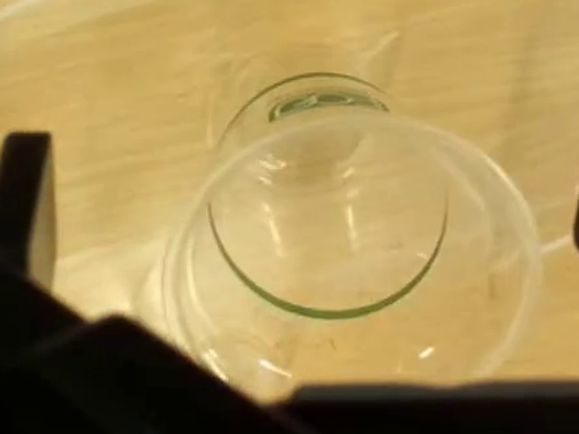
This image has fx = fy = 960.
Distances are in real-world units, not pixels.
The point at <92, 133> lies at a distance from the point at <573, 357> of about 20.1 centimetres.
Comparing how far the point at <461, 17> and the point at <381, 358> are from the camera, the farther is the point at <381, 358>.
Taking depth into account, the point at <381, 358> and the point at <296, 320> are 3.7 centimetres apart.
The point at <92, 133> lies at roughly 33.7 centimetres from the camera.
In camera coordinates, the point at <498, 163> has a depth of 35.2 centimetres.
The distance from the camera to the point at <296, 320> is 37.4 centimetres.
From the viewpoint of this photo, the point at <307, 177> is 34.9 centimetres away.
